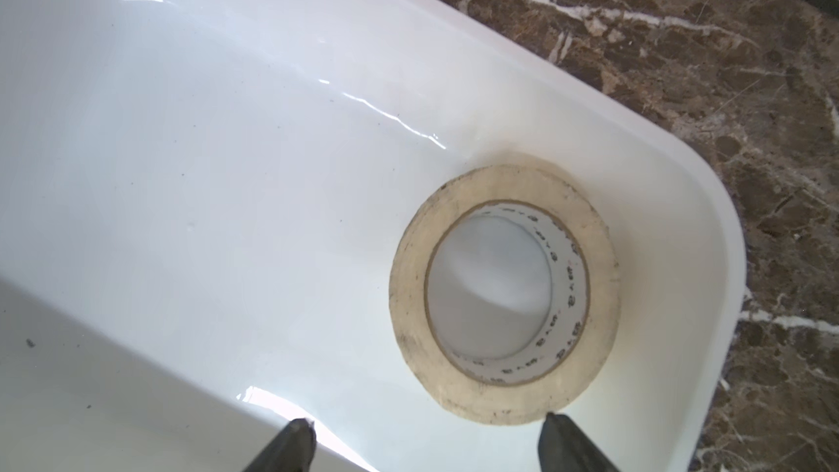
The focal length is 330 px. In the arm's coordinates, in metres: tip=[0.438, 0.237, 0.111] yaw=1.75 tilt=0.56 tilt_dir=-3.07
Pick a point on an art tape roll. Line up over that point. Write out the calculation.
Art tape roll: at (504, 391)
Spot straight below the gripper: (423, 378)
Gap right in the picture ≈ 0.038 m
Gap up in the picture ≈ -0.006 m
Picture right, in the arm's axes = (cos(yaw), sin(yaw)) = (cos(1.75), sin(1.75)) = (-0.178, 0.984)
Picture up, in the arm's axes = (-sin(yaw), cos(yaw)) = (-0.984, -0.178)
Move = gap right · picture right + gap up · picture up = 0.038 · (-0.178, 0.984) + (-0.006) · (-0.984, -0.178) = (-0.001, 0.038) m
New position = tip + move = (0.438, 0.237) + (-0.001, 0.038) = (0.437, 0.275) m
Length of the move = √((-0.001)² + 0.038²) = 0.038 m
Lined up already (within 0.02 m)? 0.038 ≥ 0.02, so no
